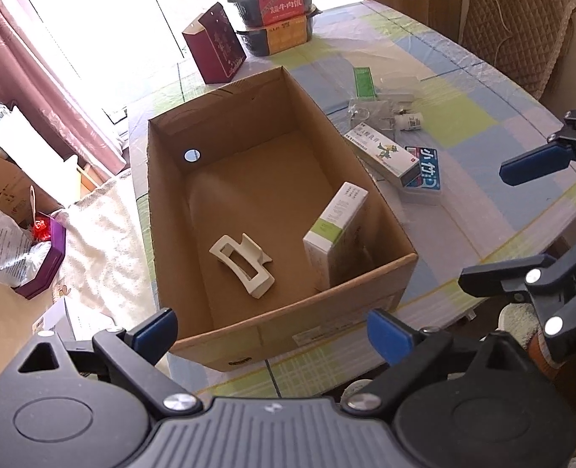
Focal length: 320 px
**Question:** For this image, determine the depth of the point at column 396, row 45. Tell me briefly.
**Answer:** Around 610 millimetres.

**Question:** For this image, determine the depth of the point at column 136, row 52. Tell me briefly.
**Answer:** Around 1503 millimetres.

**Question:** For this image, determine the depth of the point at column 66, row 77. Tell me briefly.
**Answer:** Around 1230 millimetres.

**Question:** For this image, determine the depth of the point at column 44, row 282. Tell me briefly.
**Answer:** Around 785 millimetres.

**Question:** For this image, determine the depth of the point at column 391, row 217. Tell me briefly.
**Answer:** Around 254 millimetres.

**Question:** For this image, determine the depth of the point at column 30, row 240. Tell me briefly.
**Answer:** Around 841 millimetres.

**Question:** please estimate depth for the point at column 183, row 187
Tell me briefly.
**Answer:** Its depth is about 471 millimetres.

